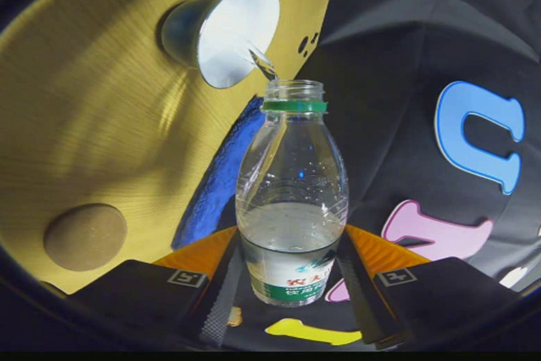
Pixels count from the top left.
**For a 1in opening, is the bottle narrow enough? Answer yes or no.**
no

